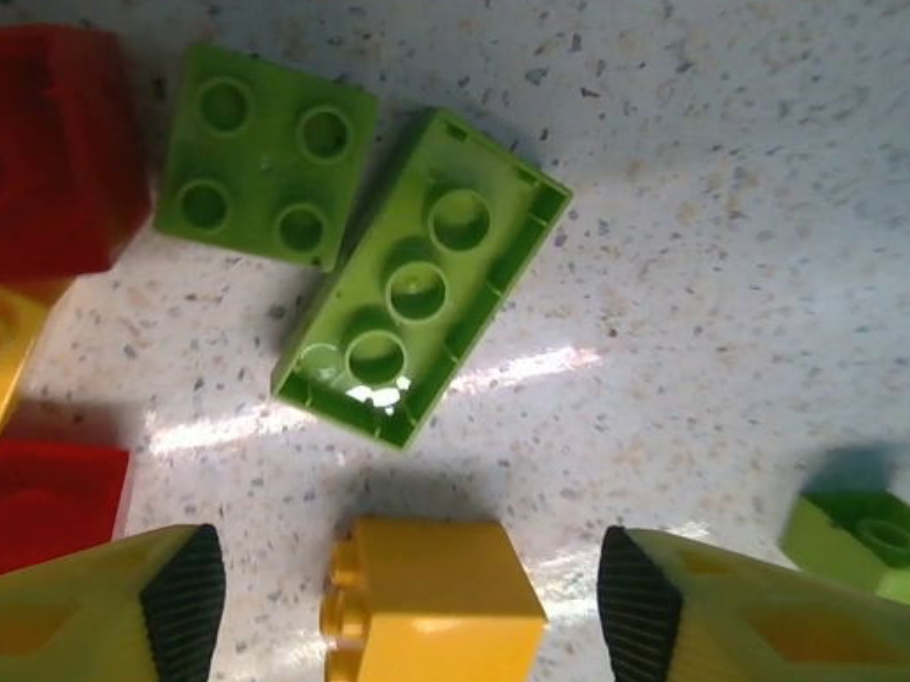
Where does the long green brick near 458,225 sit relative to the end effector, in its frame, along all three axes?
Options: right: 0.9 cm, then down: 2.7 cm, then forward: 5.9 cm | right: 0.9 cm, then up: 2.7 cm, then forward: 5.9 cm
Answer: right: 0.9 cm, then up: 2.7 cm, then forward: 5.9 cm
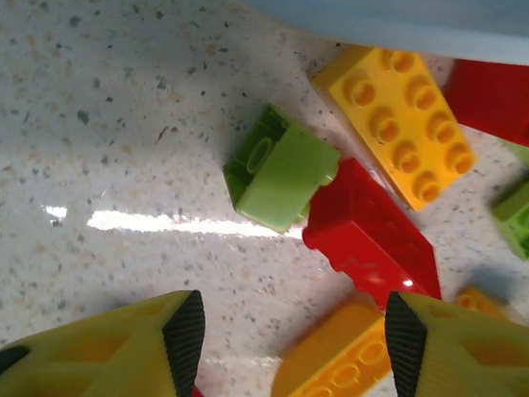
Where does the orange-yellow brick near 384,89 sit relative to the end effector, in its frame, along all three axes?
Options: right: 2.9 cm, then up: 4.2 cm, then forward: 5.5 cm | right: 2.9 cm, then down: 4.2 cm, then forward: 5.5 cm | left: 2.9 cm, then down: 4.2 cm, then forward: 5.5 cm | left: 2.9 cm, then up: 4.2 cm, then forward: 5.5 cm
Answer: right: 2.9 cm, then up: 4.2 cm, then forward: 5.5 cm
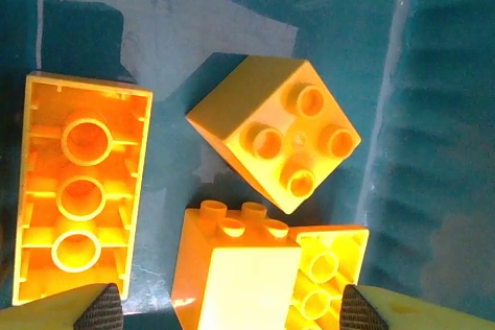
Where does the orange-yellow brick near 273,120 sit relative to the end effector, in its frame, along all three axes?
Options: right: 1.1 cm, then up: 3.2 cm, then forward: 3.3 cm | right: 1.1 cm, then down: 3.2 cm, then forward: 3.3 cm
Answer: right: 1.1 cm, then up: 3.2 cm, then forward: 3.3 cm
